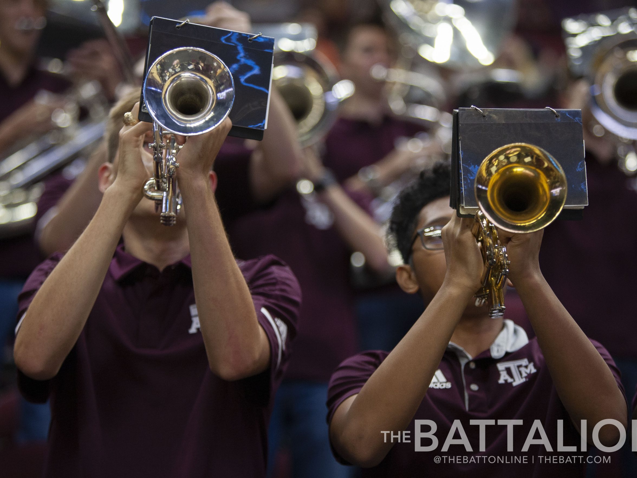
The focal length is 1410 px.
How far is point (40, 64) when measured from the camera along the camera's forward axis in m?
7.99

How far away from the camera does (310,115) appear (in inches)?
279

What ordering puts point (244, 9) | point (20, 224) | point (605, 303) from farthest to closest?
1. point (244, 9)
2. point (20, 224)
3. point (605, 303)

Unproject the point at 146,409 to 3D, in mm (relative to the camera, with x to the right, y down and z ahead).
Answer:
(-447, 444, 3658)

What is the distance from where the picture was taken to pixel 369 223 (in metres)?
6.45

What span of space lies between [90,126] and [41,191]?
89 centimetres

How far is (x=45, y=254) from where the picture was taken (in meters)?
5.52

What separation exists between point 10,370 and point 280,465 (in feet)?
7.41

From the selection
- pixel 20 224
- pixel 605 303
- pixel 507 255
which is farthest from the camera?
pixel 20 224

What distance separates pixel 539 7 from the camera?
49.1ft

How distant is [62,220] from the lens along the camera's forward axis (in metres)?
5.34

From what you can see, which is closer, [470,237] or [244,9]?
[470,237]

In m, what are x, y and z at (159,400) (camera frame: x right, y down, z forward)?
(-0.42, 0.42, 3.68)

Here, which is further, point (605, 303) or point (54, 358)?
point (605, 303)

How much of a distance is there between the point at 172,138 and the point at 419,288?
1.05 metres

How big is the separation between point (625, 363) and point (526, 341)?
65.6 inches

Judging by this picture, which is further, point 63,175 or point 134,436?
point 63,175

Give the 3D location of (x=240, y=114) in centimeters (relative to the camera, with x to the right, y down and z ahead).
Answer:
(-19, -31, 350)

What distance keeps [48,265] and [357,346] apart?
258cm

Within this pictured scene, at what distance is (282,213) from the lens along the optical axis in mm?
6259

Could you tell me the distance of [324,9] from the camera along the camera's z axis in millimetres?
14266

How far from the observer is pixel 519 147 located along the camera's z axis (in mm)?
3254

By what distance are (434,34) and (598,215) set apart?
9.89ft
